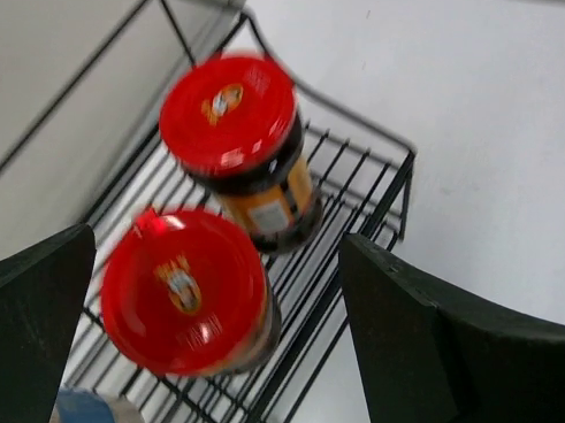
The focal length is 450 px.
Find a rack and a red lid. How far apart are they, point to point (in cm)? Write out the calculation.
Rack: at (351, 178), depth ≈ 46.5 cm
Red lid: at (228, 113), depth ≈ 20.8 cm
Gap across the image ≈ 12.6 cm
Depth gap = 46.5 - 20.8 = 25.7 cm
Straight-line distance = √(gap across the image² + depth gap²) = √(12.6² + 25.7²) = 28.6 cm
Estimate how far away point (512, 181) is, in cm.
43.1
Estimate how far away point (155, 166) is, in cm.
55.4
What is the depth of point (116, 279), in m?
0.176
